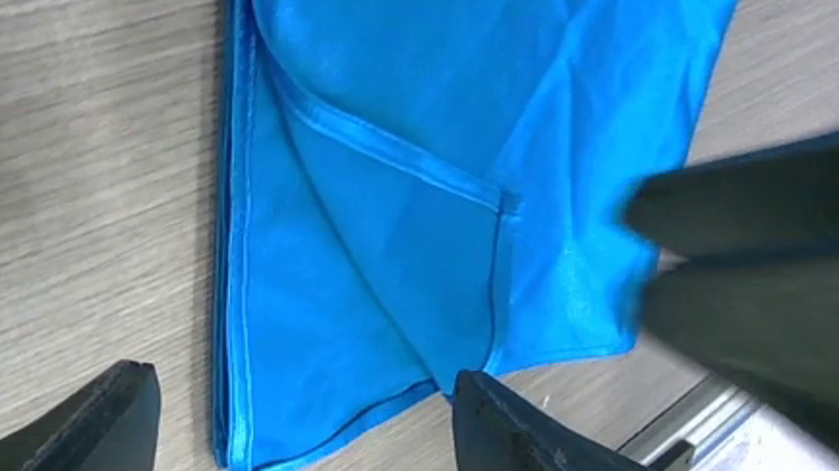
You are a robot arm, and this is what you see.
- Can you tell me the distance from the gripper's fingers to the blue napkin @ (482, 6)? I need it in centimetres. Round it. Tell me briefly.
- From the end effector fingertips to the blue napkin @ (482, 6) it is 15 cm.
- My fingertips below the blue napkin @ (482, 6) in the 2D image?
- Yes.
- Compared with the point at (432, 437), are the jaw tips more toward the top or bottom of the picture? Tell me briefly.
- The jaw tips are nearer the top of the picture than the point at (432, 437).
